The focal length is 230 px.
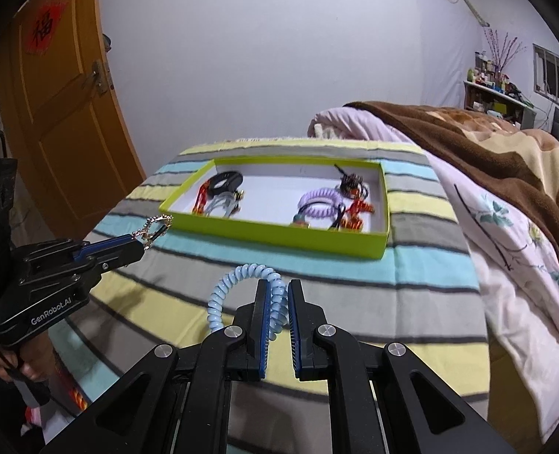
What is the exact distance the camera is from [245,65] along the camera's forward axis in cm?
103.8

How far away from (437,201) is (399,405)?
29.0 centimetres

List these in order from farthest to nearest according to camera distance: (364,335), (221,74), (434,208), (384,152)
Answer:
(221,74) → (384,152) → (434,208) → (364,335)

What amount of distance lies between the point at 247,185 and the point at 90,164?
112.0 centimetres

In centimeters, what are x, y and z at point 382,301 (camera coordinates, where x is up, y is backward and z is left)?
(-6.3, -17.1, -8.7)

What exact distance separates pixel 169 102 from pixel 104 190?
2.051ft

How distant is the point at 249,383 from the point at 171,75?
55.60 inches

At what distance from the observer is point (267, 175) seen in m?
0.357

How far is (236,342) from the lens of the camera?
2.79 inches

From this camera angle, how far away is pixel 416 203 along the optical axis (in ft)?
0.831

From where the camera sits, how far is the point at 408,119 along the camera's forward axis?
54.0cm

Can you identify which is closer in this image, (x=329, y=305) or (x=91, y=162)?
(x=329, y=305)

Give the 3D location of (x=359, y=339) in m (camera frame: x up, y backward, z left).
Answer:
(-0.086, -0.151, -0.062)

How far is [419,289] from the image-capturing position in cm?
17.0

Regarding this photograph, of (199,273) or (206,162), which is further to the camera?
(206,162)

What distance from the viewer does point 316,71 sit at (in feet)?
3.728

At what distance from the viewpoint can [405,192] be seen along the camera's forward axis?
0.897 ft

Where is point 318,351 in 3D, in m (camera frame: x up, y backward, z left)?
(-0.043, -0.070, -0.014)

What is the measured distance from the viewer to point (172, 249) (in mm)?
259

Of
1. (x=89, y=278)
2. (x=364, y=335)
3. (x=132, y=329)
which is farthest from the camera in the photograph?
(x=132, y=329)

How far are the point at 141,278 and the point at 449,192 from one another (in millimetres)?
528

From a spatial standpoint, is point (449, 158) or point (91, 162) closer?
point (449, 158)

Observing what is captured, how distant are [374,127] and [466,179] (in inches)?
11.37
